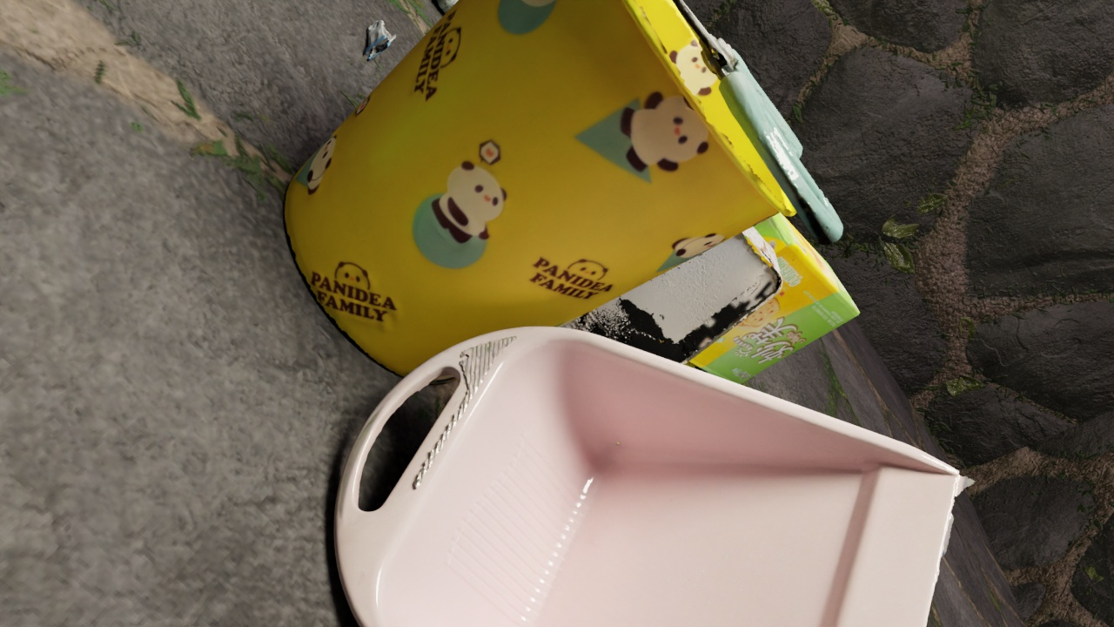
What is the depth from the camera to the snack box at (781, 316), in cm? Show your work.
Edges: (687, 362), (834, 272)
Physical span across the view ~ 17.1 cm
Span in pixels = sqrt((834 - 687)**2 + (362 - 272)**2) = 172 px
Focal length ~ 800 px
Depth = focal length * physical span / span in pixels = 800 * 17.1 / 172 = 79.5 cm
